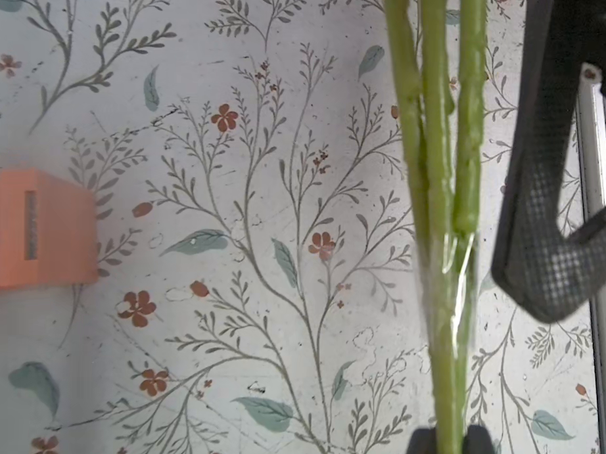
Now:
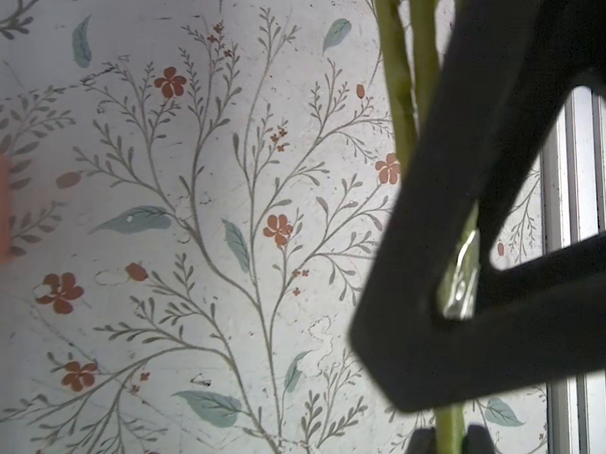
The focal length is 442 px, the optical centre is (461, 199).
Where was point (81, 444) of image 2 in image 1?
[156, 443]
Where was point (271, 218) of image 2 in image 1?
[315, 236]
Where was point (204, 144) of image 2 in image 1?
[254, 171]
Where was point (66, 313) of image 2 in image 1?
[142, 326]
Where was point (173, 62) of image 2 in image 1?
[227, 100]
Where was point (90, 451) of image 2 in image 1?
[163, 449]
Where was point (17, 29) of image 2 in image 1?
[100, 83]
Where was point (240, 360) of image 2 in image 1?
[291, 369]
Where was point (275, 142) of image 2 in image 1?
[317, 165]
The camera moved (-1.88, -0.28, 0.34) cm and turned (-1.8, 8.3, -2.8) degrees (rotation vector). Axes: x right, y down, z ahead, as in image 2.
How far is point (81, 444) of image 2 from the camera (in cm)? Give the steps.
In image 1: (156, 443)
Lens distortion: small, but non-square pixels can throw off triangulation
Depth by eye ≈ 19.5 cm
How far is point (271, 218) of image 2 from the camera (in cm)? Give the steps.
In image 1: (315, 236)
Lens distortion: small
With the camera's turn undone = (315, 236) rotated by (1.8, -8.3, 2.8) degrees = (239, 215)
Disparity in x = 239 − 271 = -32 px
Pixels from centre = 239 − 461 = -222 px
Depth = (focal length × move right − pixels from centre × move ahead) ÷ disparity = (442 × (-1.88) − (-222) × 0.34) ÷ (-32) = (-830.96 − (-75.48)) ÷ (-32) = -755.48 ÷ (-32) = 23.6 cm
